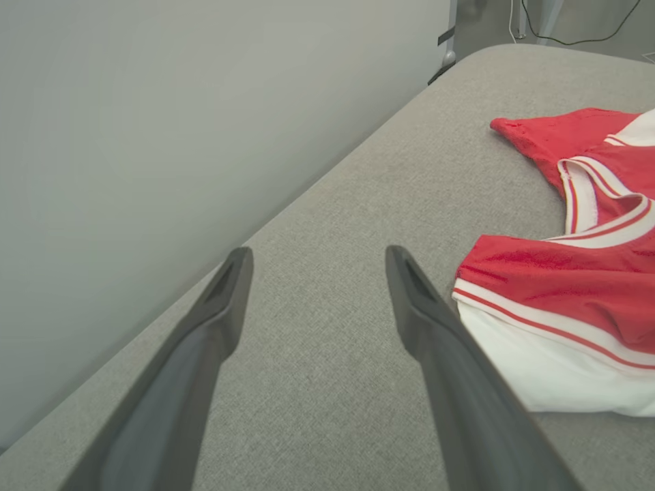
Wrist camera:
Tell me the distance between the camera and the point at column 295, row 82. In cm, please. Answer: around 53cm
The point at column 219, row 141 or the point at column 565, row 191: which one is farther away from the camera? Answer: the point at column 219, row 141
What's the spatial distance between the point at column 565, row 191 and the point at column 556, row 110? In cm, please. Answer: around 16cm
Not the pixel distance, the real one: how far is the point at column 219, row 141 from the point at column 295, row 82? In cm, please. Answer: around 16cm
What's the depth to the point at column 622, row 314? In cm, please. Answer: around 22cm
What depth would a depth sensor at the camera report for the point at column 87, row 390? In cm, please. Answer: around 30cm
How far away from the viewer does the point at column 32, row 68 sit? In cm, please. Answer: around 30cm
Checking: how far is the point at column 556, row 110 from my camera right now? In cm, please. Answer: around 40cm
